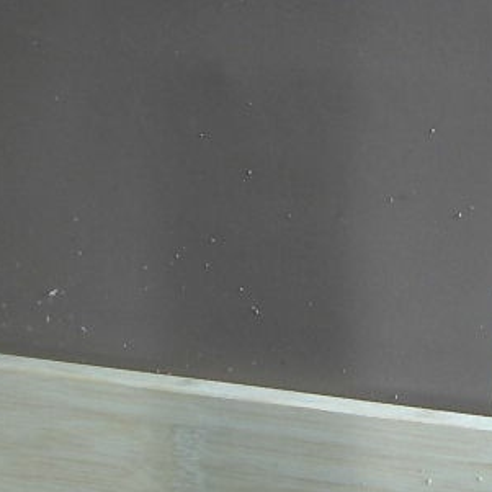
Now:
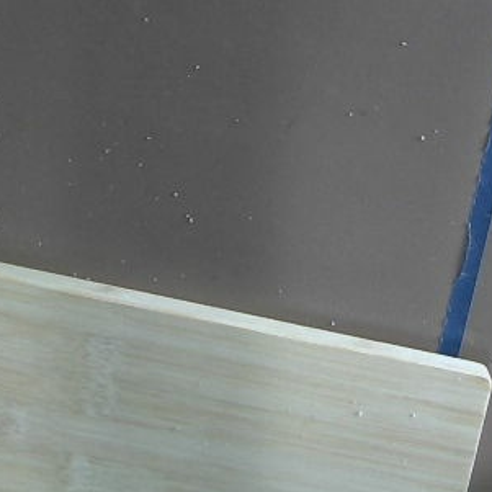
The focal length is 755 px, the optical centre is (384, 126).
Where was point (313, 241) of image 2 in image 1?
[369, 320]
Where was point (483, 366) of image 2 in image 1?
out of view
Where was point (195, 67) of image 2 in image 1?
[248, 172]
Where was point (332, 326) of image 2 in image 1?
[396, 399]
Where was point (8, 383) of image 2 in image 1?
[108, 477]
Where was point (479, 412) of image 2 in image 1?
out of view
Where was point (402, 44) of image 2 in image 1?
[432, 132]
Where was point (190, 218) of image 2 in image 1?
[256, 309]
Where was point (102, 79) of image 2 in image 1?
[167, 191]
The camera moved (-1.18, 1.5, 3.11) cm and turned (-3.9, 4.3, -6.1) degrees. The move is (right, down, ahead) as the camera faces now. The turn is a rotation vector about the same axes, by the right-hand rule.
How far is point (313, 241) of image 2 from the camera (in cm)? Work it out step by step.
Same point in image 1: (369, 320)
Lens distortion: small
Corrected for the turn = (369, 320) rotated by (3.9, -4.3, 6.1) degrees = (295, 261)
Disparity in y = 261 - 241 = 20 px
Pixels from centre = 261 - 126 = 135 px
Depth = (focal length · move down - pixels from centre · move ahead) / disparity = (755 · 1.5 - 135 · 3.11) / 20 = (1132.5 - 419.85) / 20 = 712.65 / 20 = 35.6 cm
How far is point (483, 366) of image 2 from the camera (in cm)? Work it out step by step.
Same point in image 1: out of view, so can't triangulate
Depth by eye ≈ 35.2 cm
